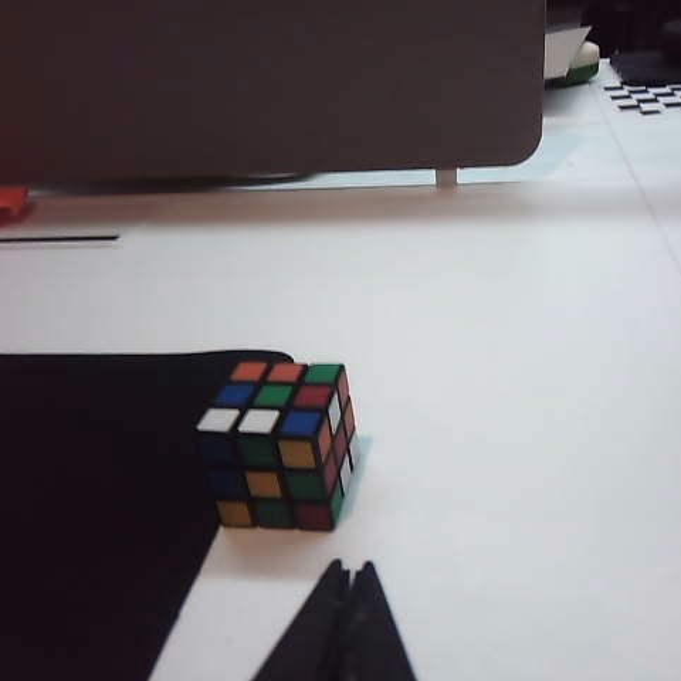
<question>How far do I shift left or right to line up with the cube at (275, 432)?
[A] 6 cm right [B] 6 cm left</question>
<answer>[B]</answer>
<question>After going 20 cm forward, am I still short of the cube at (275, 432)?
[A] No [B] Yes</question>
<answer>[A]</answer>
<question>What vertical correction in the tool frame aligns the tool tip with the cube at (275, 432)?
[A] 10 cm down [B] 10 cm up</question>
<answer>[A]</answer>
